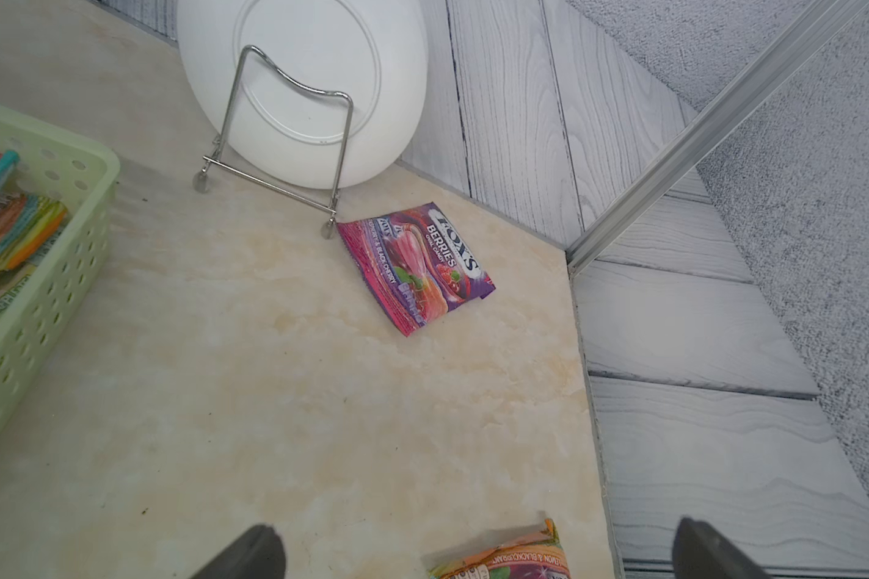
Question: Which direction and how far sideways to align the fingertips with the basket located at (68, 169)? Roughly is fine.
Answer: 0.27 metres to the left

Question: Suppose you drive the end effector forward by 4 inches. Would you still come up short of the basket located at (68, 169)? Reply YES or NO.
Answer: YES

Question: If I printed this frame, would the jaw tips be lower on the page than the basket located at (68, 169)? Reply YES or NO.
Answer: YES

